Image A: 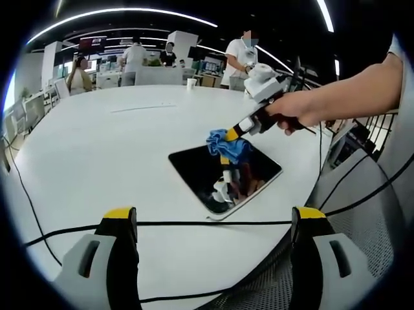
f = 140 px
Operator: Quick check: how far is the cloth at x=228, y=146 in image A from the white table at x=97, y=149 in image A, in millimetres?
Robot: ~315 millimeters
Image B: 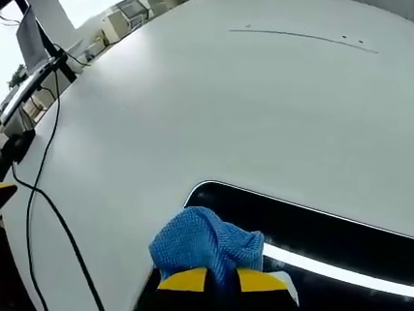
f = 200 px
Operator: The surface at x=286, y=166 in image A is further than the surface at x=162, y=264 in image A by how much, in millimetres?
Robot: ~231 millimeters
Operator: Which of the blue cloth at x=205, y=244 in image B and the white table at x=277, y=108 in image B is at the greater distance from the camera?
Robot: the white table
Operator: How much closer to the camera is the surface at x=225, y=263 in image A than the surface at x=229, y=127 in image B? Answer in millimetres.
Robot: 74 millimeters
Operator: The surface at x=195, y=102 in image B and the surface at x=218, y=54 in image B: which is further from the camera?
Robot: the surface at x=218, y=54 in image B
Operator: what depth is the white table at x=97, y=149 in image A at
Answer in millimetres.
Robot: ~232 millimeters
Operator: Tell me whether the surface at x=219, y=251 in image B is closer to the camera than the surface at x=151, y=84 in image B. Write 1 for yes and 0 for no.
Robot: 1
